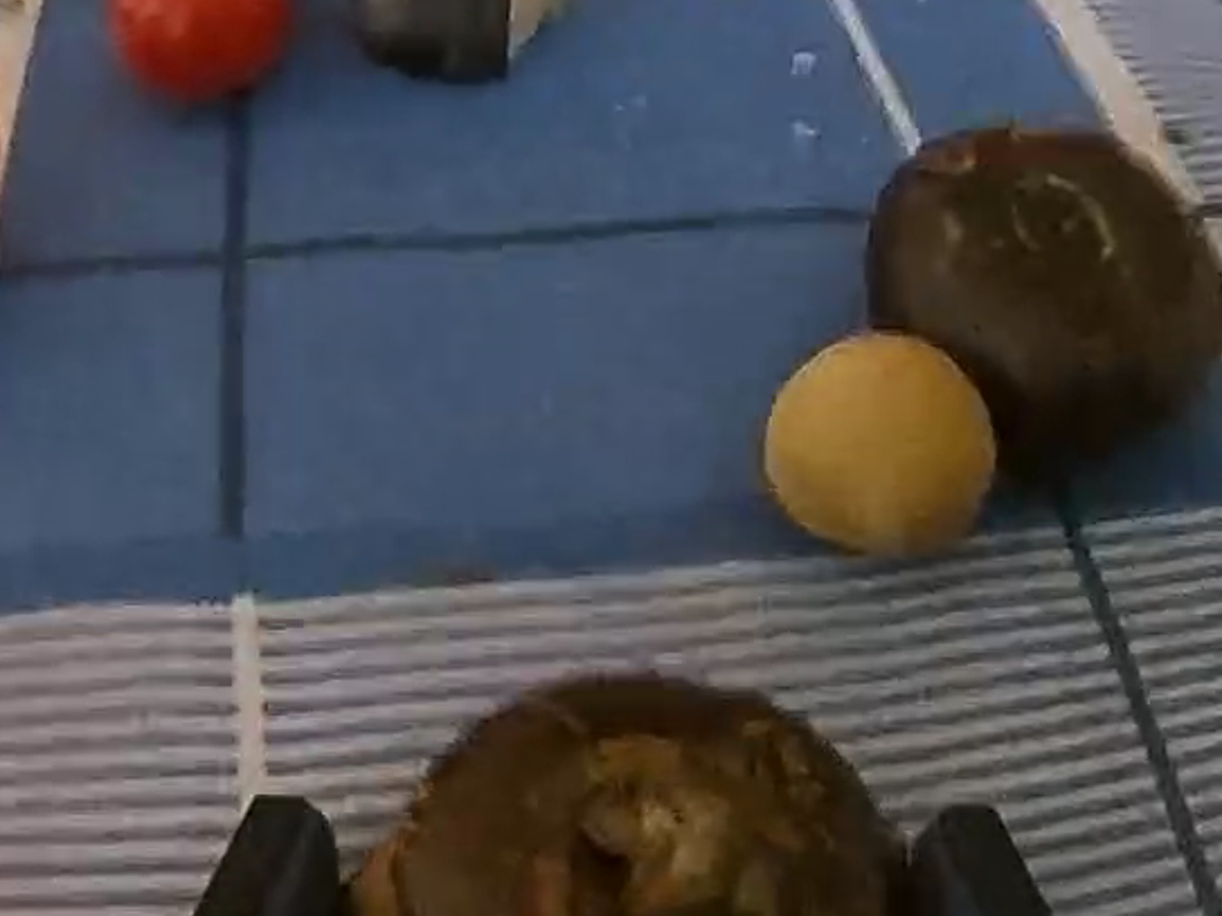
- If the dark round fruit at 1045,255 rolls and bumps the red tomato at 203,5, does the red tomato at 203,5 get pushed left or right as the camera sees it?
- left
- Dragging the mouse pointer from the dark round fruit at 1045,255 to the red tomato at 203,5 in this image, which way would it move, right or left?
- left
- Dragging the small yellow fruit at 885,446 to the right in the image: away from the centre or toward the centre?
- away from the centre
